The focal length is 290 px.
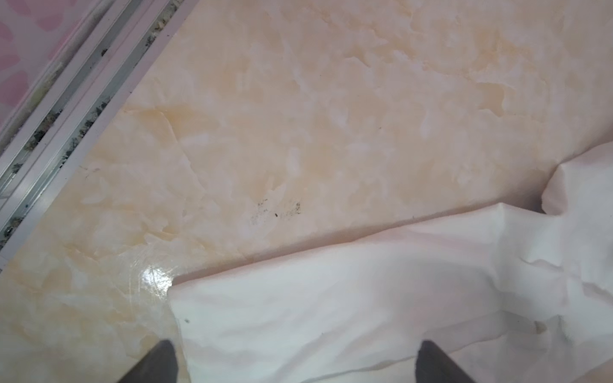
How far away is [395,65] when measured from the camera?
0.276 m

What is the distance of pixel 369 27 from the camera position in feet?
0.878

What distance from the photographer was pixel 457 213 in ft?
1.005

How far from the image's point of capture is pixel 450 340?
1.052 ft

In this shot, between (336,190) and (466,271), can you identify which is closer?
(336,190)

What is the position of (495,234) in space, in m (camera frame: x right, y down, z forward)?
(0.202, 0.044, 0.318)

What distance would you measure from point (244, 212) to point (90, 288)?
0.471ft

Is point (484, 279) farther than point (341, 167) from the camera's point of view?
Yes

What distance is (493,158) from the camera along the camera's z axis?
309mm

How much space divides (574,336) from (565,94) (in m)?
0.265

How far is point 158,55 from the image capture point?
0.770 feet

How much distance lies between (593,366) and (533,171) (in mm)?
252

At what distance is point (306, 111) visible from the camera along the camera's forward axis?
26.3cm

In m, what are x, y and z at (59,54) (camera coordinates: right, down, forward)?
(-0.226, -0.117, 0.255)

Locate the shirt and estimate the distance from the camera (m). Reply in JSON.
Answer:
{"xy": [337, 319], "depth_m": 0.290}

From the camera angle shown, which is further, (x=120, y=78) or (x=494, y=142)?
(x=494, y=142)

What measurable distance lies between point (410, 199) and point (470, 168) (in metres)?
0.072

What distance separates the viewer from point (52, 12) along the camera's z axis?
0.228 meters
